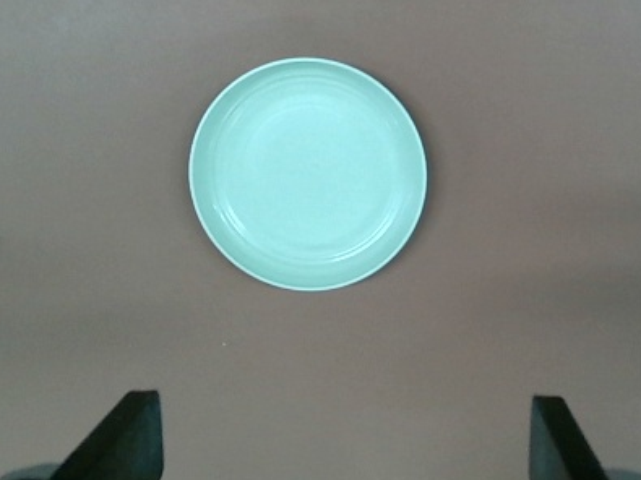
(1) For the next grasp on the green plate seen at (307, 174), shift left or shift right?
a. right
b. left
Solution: b. left
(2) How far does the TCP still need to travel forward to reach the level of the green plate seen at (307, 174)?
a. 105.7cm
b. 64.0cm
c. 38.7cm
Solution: c. 38.7cm
